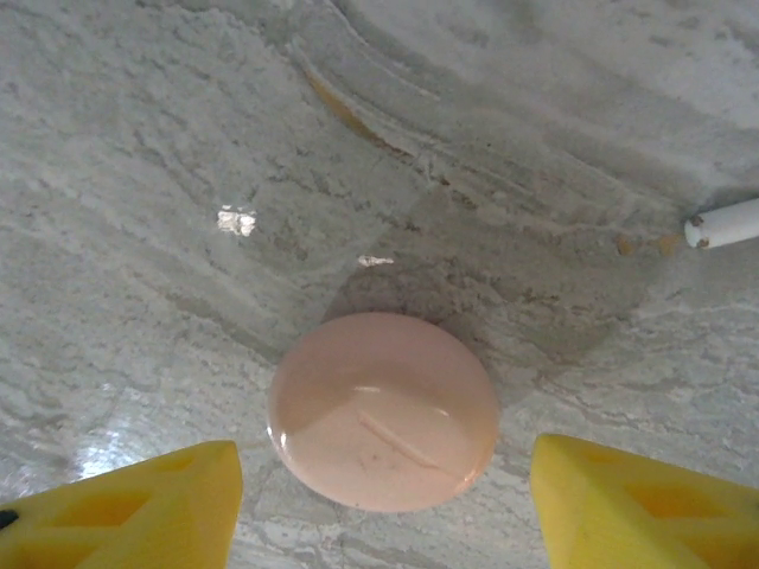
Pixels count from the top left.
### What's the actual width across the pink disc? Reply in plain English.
4.8 cm or so.

